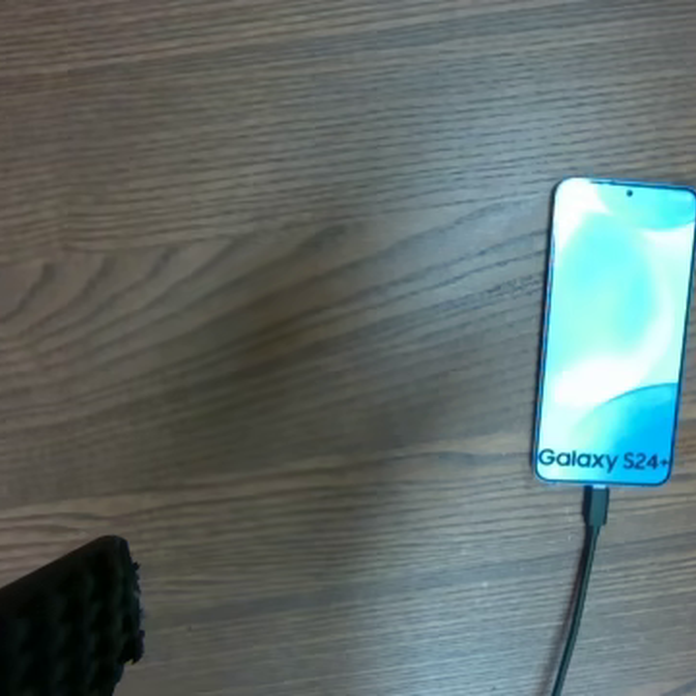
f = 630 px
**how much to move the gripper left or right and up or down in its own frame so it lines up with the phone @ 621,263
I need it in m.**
You'd move 0.09 m right and 0.03 m down.

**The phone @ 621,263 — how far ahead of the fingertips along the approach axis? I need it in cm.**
About 24 cm along the axis.

